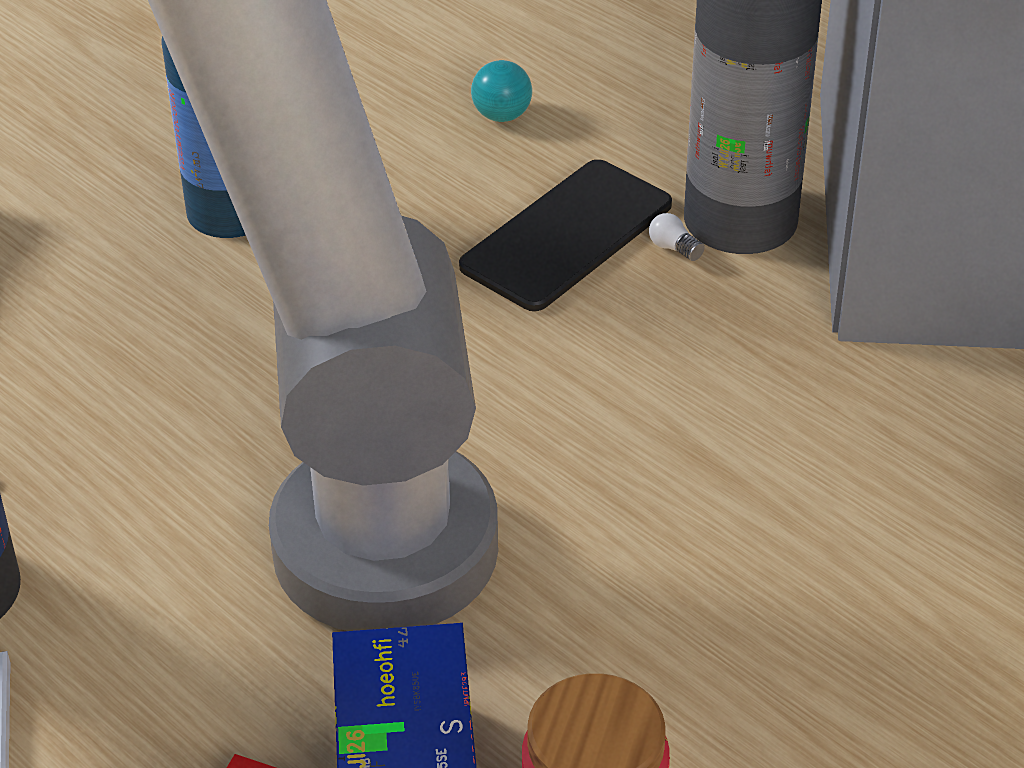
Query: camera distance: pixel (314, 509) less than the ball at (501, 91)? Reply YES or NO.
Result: YES
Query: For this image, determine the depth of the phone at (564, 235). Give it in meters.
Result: 1.41
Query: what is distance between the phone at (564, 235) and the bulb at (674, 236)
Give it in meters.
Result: 0.07
